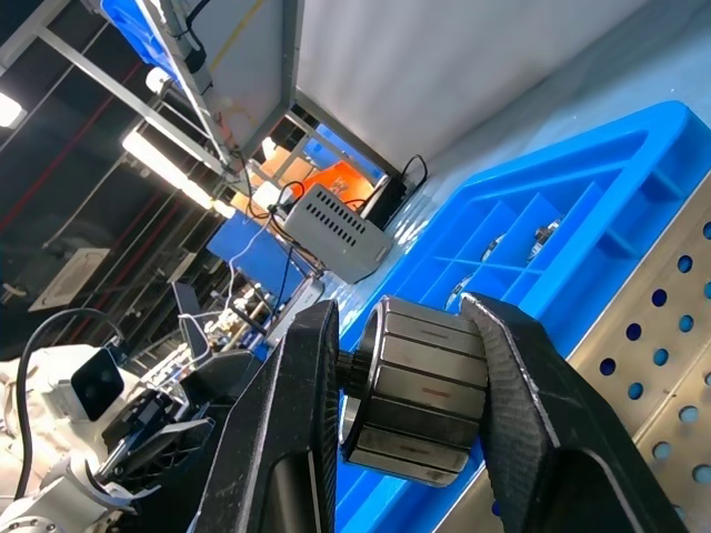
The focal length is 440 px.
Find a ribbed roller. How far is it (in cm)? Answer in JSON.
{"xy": [411, 426], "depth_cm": 8.4}
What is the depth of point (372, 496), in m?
0.155
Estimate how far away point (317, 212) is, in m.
0.743
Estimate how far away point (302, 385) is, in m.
0.068
